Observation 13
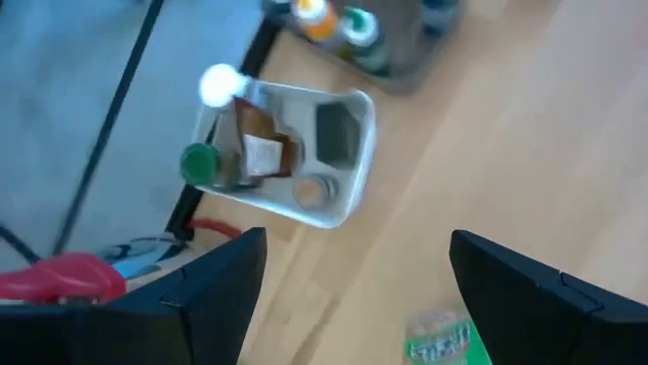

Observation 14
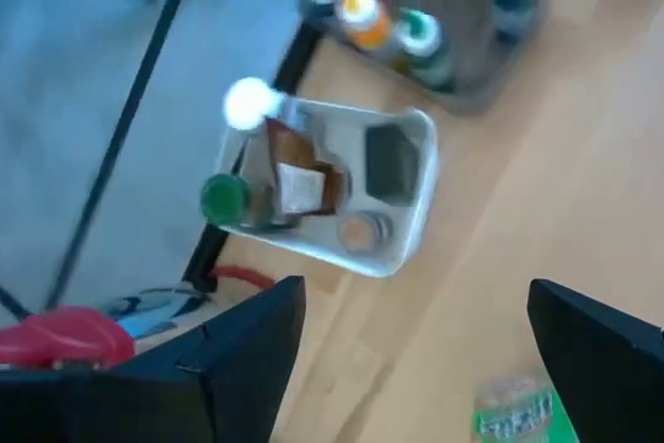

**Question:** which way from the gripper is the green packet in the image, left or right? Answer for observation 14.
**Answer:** right

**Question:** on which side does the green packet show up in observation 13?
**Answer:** right

